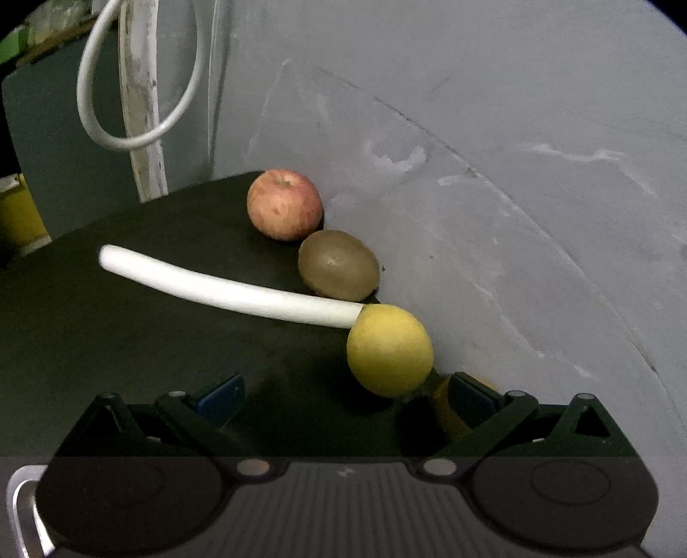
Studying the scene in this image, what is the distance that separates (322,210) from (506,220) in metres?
0.177

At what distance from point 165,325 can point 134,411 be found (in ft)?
0.468

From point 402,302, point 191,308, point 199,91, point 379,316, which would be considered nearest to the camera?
point 379,316

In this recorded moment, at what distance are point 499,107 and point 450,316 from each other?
5.45 inches

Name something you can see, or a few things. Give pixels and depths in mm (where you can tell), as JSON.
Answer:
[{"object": "red apple", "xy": [283, 204], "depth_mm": 242}, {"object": "wall", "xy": [515, 193], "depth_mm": 142}, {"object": "white rod", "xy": [232, 292], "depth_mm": 211}, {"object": "black table", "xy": [107, 335], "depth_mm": 187}, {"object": "brown kiwi", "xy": [338, 264], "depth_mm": 224}, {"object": "metal tray", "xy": [21, 506]}]

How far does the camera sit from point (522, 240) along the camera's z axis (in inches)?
5.87

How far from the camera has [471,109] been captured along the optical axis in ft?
0.455

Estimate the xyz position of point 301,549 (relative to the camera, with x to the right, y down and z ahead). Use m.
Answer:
(-0.007, 0.038, 0.037)

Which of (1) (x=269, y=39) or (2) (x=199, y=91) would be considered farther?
(2) (x=199, y=91)

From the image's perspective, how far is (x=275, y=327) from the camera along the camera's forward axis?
229mm

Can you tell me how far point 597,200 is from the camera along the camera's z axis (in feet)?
0.351

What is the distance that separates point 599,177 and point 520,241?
0.058 m

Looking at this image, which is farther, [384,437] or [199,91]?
[199,91]

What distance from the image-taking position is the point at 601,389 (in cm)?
13.2

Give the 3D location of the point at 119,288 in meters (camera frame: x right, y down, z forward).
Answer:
(-0.185, -0.009, 0.210)

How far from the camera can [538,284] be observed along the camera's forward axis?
0.151m

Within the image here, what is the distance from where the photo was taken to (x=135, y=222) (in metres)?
0.251

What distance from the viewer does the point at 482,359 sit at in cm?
20.3
